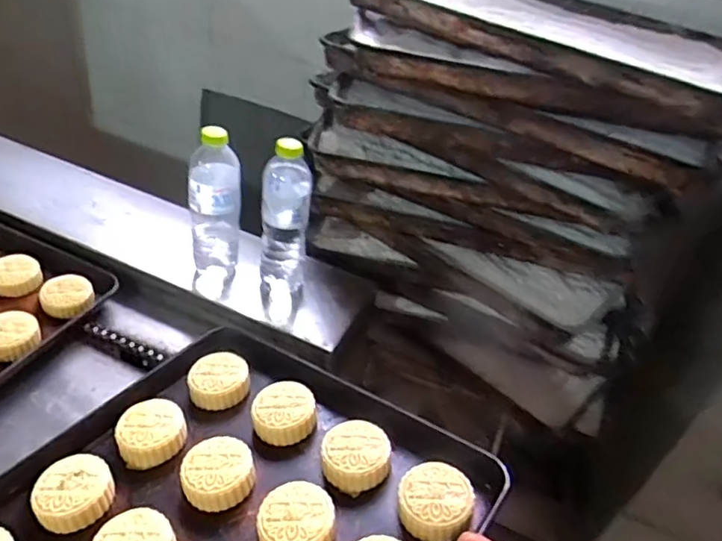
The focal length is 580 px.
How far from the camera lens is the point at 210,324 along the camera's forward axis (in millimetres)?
840

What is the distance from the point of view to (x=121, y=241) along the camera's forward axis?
911 mm

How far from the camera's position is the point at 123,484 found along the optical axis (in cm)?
56.4

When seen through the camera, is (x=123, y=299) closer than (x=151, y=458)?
No

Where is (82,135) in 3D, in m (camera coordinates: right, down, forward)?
(-0.899, -0.437, 1.857)

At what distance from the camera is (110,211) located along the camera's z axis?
963mm

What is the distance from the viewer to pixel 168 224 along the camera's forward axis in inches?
37.24

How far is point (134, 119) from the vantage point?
171.2 centimetres

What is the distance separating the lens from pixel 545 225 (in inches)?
37.98

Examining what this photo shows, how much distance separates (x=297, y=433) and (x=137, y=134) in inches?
56.05

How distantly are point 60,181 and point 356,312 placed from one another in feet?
1.930

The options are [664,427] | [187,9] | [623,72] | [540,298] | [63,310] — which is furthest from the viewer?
[187,9]

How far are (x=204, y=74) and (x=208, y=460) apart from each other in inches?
48.32

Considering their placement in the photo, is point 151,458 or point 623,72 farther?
point 623,72

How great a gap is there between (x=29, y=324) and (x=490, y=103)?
68.8 centimetres

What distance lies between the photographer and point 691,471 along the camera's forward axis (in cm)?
104.1

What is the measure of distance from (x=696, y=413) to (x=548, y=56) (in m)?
0.669

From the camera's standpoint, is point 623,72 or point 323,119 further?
point 323,119

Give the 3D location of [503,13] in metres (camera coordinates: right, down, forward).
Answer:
(0.231, -0.417, 0.936)

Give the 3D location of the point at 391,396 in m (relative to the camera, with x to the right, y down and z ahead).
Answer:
(0.071, 0.294, 1.355)

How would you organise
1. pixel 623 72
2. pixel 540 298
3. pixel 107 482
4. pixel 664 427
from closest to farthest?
pixel 107 482
pixel 623 72
pixel 540 298
pixel 664 427

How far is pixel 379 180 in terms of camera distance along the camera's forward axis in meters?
0.910

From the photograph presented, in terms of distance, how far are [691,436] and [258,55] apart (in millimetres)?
1225
